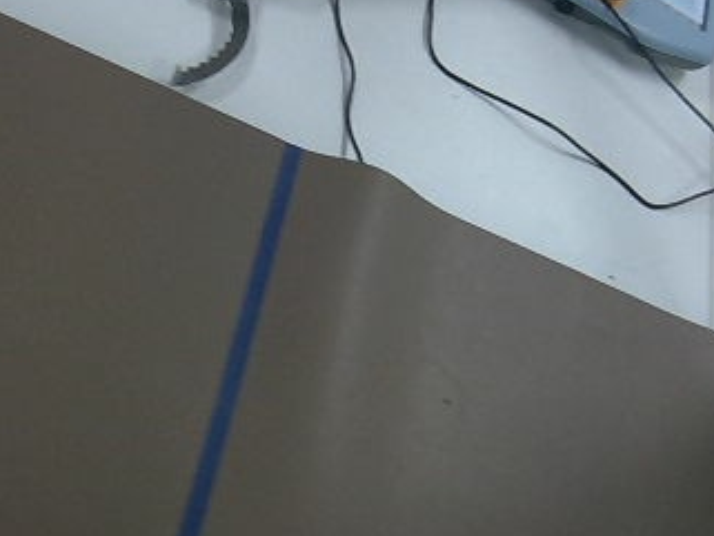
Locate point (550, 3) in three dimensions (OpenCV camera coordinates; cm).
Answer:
(16.5, -22.6, 89.7)

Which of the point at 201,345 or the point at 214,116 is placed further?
the point at 214,116

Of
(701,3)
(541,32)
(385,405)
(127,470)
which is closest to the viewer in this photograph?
(127,470)

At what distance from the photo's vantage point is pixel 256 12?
0.737 metres

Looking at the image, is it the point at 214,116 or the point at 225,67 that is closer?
the point at 214,116

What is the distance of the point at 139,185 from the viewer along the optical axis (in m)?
0.515

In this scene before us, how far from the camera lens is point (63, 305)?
1.543ft

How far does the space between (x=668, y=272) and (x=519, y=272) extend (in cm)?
27.0

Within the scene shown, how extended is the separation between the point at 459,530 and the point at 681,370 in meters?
0.202

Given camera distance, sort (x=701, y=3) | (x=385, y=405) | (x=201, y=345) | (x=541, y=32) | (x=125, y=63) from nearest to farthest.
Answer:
(x=201, y=345), (x=385, y=405), (x=125, y=63), (x=541, y=32), (x=701, y=3)

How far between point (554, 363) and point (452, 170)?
216mm

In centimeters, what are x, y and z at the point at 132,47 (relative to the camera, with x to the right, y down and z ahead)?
(-14.6, -14.3, 67.0)

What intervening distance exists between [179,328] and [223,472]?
7.3 cm

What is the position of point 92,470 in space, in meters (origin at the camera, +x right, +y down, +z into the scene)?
(-0.116, 0.089, 0.446)

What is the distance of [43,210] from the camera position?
0.485 metres

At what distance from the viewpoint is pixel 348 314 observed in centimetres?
54.1

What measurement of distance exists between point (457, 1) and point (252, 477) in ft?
1.633

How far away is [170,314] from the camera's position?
494 millimetres

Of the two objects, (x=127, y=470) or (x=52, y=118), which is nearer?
(x=127, y=470)

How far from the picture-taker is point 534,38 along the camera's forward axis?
0.870 m

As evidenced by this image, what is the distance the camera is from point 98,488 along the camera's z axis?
44.4 centimetres

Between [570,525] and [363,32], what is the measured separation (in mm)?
402

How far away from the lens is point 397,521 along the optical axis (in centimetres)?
50.7
